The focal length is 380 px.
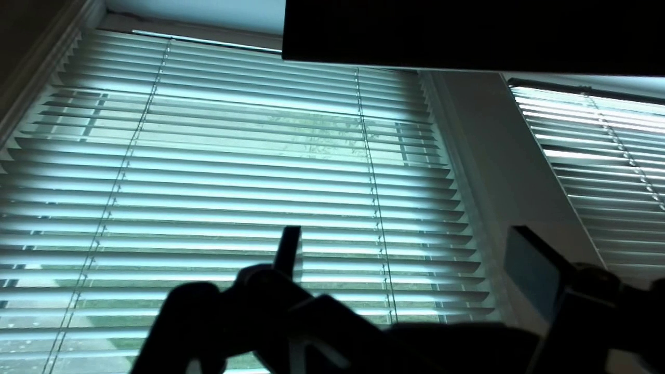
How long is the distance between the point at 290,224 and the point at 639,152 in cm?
67.8

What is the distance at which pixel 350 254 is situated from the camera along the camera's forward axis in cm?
46.8

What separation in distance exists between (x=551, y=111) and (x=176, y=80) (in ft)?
2.228

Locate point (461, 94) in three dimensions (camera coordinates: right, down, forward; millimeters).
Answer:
(222, -167, 666)

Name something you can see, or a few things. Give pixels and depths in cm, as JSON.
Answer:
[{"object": "blinds", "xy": [291, 187], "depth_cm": 51.1}]

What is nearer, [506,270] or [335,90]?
[506,270]

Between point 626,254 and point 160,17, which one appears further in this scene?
point 160,17

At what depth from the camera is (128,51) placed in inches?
23.98

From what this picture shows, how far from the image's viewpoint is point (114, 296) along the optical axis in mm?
383

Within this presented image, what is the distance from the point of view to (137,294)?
39.0cm

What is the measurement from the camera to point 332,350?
0.081 metres

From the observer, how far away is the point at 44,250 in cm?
39.4

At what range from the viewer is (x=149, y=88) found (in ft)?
1.871

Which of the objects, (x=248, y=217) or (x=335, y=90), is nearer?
(x=248, y=217)

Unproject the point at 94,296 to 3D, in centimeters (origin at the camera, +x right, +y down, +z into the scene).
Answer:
(-23.8, 10.6, 37.9)

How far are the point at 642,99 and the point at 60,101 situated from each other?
110.9cm

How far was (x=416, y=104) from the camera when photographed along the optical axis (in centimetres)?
67.8

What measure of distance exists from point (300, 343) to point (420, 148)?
1.809 feet
